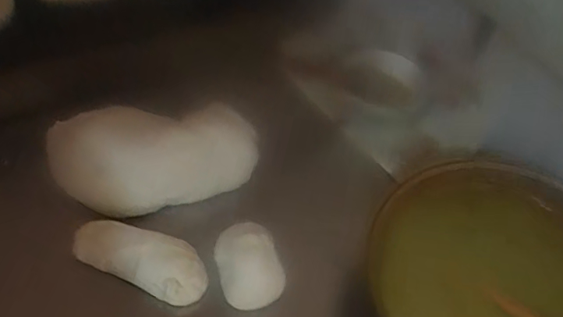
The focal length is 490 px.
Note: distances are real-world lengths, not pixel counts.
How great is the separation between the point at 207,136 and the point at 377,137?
0.24 m

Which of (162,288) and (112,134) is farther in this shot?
(112,134)

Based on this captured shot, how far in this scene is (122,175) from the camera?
0.49 metres

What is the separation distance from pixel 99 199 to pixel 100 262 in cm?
7.0

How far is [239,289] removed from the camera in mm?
445

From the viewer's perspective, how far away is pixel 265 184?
0.64 m

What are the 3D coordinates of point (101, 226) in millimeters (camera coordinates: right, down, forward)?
(-173, 66, 467)

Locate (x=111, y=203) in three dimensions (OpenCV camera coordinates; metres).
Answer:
(-0.178, 0.047, 0.507)

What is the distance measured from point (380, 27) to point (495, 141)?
448 mm

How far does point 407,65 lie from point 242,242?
34.5 cm

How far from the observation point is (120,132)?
0.51m

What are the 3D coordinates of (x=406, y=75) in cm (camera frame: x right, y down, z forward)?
(16.9, -11.2, 65.8)

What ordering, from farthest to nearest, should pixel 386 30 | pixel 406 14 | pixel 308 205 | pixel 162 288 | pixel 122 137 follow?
pixel 386 30
pixel 406 14
pixel 308 205
pixel 122 137
pixel 162 288

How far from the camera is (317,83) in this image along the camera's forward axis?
0.71 m

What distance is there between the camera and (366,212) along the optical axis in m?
0.56

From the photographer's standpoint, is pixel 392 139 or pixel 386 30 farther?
pixel 386 30

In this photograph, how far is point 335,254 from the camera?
548 mm

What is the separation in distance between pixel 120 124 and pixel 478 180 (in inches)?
14.91

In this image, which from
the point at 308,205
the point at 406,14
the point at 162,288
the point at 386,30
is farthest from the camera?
the point at 386,30

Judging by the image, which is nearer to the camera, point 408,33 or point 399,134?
point 399,134

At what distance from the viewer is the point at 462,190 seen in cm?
50.0

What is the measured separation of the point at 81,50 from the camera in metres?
0.70

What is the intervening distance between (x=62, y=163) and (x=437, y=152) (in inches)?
17.87
